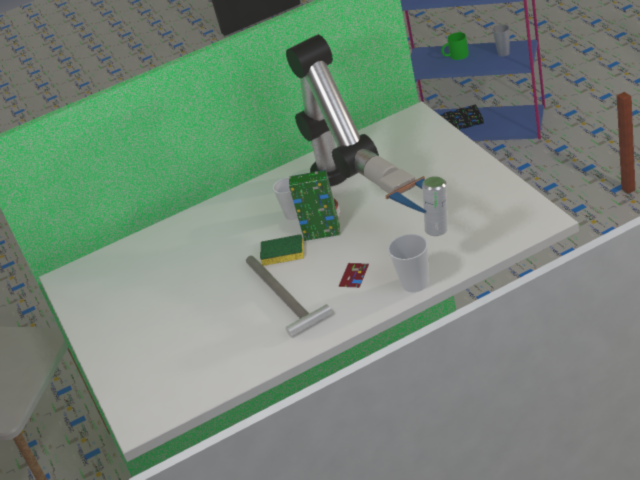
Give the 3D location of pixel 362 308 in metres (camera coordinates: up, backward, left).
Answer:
(-0.157, -2.565, -0.098)

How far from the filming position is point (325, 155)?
2.924 m

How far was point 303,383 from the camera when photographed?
11.840ft

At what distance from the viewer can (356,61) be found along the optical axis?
10.123 ft

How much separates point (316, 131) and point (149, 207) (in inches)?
20.38

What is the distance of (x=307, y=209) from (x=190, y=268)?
0.338 meters

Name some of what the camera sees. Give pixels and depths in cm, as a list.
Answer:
- cup (410, 261): 249.6 cm
- card (353, 275): 266.1 cm

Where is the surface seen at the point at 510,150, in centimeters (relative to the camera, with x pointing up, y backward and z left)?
(36.1, -450.4, -76.8)

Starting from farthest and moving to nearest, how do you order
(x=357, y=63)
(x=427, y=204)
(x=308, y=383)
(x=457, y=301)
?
(x=457, y=301) → (x=308, y=383) → (x=357, y=63) → (x=427, y=204)

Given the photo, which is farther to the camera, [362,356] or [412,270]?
[362,356]

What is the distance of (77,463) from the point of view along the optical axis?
144.00 inches

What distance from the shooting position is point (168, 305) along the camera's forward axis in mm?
2720

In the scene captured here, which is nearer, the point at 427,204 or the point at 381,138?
the point at 427,204

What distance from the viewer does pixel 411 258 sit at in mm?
2492

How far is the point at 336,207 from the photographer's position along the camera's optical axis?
283.2 centimetres

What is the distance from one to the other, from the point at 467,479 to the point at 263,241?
770 millimetres

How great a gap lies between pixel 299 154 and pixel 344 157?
0.499 m

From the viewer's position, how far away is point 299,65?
2.696 meters
